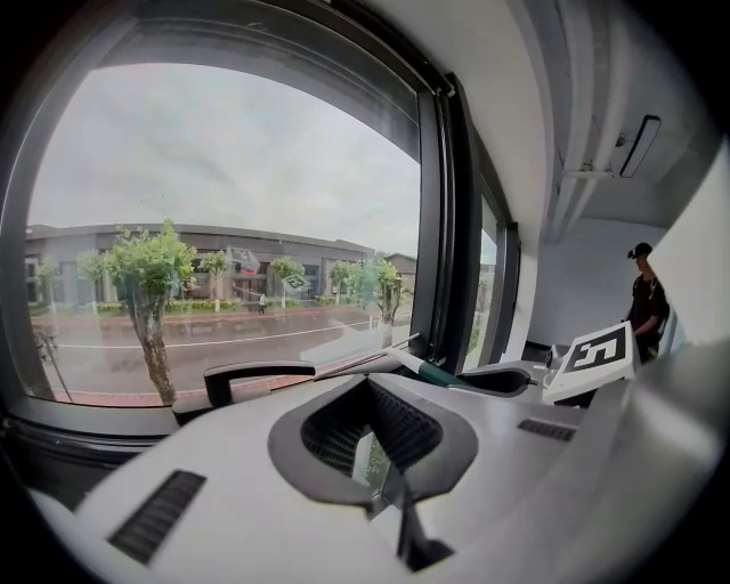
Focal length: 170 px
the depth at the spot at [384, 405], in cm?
8.2 centimetres.
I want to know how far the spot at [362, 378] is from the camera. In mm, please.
96 millimetres.
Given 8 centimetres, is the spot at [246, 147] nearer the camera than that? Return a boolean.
False
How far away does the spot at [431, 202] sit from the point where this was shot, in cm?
35.1 centimetres.
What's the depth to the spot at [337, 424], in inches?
2.9 inches.
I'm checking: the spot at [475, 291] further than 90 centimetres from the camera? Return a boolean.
False
